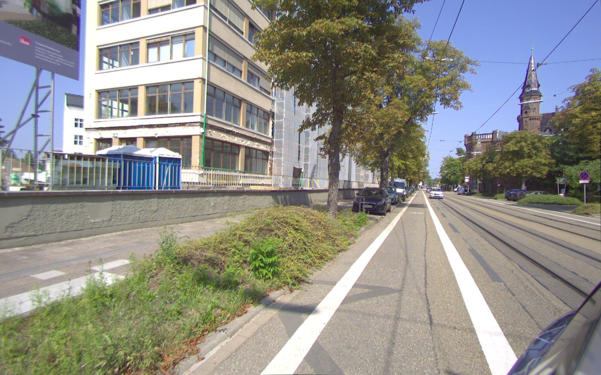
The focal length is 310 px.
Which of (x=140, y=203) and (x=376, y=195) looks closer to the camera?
(x=140, y=203)

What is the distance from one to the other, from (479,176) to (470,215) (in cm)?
6846

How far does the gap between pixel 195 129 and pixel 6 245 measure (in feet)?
62.3

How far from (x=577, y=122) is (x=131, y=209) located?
31.2m

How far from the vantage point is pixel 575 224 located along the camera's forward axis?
13.4 metres

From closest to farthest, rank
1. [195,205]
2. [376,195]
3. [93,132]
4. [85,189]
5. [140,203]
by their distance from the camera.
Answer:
[85,189] < [140,203] < [195,205] < [376,195] < [93,132]

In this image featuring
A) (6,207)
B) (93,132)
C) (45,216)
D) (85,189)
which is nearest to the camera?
(6,207)

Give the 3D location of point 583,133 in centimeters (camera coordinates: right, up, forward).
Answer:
(2474, 418, 2674)

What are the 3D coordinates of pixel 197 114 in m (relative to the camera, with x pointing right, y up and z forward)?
(-7.51, 5.05, 23.50)

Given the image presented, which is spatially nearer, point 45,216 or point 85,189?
point 45,216

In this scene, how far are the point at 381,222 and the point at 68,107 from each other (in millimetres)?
84592

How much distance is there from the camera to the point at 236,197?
39.6 ft

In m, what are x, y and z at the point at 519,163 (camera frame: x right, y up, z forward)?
(32.70, 2.90, 45.50)

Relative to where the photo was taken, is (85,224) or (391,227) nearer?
(85,224)

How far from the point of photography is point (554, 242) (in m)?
8.57

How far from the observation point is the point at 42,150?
669 centimetres

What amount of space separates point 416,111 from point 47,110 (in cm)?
1922

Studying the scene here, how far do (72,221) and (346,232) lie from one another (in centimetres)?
657

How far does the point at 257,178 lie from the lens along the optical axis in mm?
31913

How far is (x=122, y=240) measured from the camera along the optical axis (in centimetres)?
644

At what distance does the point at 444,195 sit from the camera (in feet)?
136

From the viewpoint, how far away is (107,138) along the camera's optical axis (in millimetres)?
27622

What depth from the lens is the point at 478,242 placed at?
8.16 m
